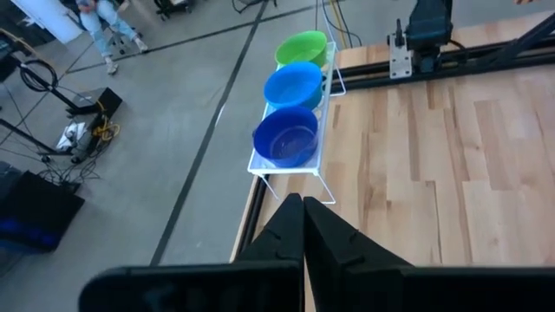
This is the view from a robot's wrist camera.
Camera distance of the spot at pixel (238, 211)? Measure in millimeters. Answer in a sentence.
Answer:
Seen from the camera, the spot at pixel (238, 211) lies at a depth of 1699 mm.
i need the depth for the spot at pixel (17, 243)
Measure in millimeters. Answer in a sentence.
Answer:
Measured from the camera, the spot at pixel (17, 243) is 1957 mm away.
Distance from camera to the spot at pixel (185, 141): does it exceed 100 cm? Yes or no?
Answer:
yes
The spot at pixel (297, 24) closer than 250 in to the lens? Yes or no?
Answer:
yes
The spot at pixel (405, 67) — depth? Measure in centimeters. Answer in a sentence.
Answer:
From where the picture was taken, the spot at pixel (405, 67) is about 69.7 cm away.
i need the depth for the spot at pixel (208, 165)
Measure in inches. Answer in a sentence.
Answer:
The camera sees the spot at pixel (208, 165) at a depth of 80.4 in.
